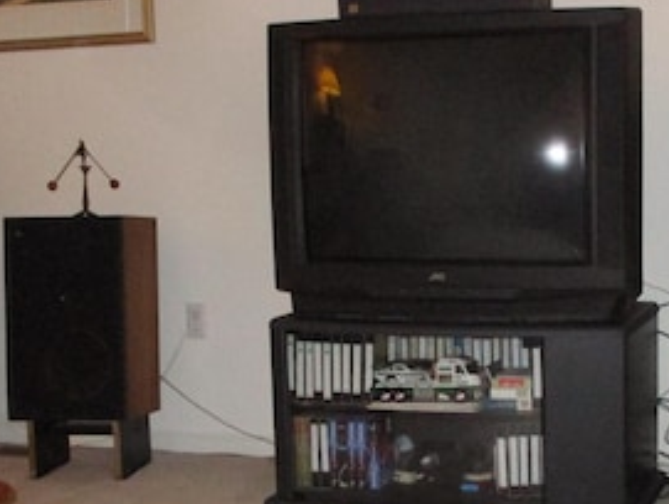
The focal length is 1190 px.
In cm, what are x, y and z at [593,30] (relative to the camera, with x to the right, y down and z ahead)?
(61, -52, 279)

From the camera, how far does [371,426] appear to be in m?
3.07

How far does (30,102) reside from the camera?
4.02 metres

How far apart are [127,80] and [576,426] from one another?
189 cm

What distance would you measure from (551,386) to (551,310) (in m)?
0.19

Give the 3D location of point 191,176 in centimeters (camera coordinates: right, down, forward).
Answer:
(-44, -23, 381)

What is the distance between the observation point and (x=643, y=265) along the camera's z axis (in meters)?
3.29

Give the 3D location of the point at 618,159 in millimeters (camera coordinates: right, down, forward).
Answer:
(679, -222, 2800)

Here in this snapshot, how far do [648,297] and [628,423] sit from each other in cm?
60

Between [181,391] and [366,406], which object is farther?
[181,391]

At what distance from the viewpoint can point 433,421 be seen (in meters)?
3.02

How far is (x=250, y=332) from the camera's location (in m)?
3.77

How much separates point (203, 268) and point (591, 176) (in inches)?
57.0

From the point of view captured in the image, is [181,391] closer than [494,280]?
No

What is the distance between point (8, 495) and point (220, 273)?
174 cm

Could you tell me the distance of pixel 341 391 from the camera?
3.09 meters

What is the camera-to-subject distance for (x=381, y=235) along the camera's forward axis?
3.05 m

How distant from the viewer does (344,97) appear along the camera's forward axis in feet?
9.99

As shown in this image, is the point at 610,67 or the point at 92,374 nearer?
the point at 610,67

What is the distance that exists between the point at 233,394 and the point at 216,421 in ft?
0.36

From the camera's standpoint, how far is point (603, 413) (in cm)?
278
